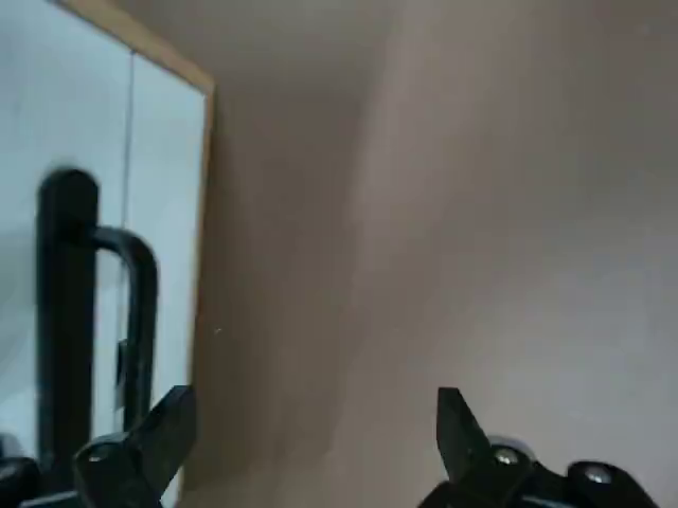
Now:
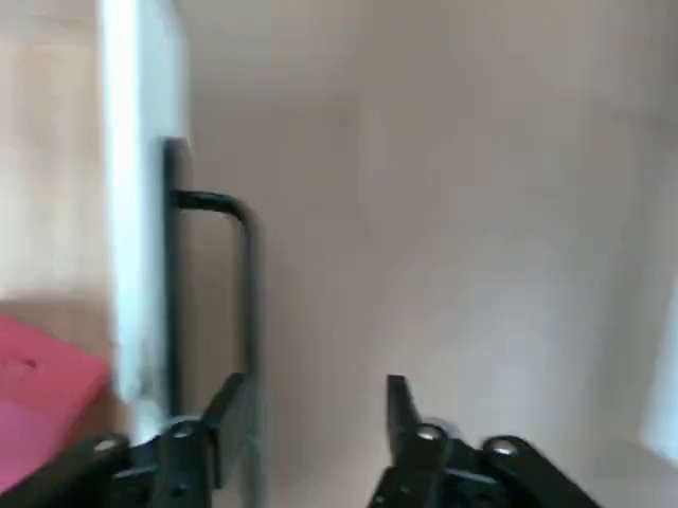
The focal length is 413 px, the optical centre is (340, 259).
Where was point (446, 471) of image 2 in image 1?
on the gripper
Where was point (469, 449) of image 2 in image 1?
on the gripper
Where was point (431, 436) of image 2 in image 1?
on the gripper
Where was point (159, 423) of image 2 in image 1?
moved
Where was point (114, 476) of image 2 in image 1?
on the gripper
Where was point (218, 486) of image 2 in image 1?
on the gripper
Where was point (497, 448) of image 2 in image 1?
on the gripper
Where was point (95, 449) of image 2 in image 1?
on the gripper
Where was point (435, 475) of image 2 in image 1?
on the gripper
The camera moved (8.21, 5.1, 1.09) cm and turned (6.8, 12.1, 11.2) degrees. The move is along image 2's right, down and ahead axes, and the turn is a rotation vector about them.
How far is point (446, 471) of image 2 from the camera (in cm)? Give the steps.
Same point in image 1: it moves with the camera, so can't triangulate
Depth by eye ≈ 9.1 cm
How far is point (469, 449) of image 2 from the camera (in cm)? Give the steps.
Same point in image 1: it moves with the camera, so can't triangulate
Depth by eye ≈ 10.6 cm
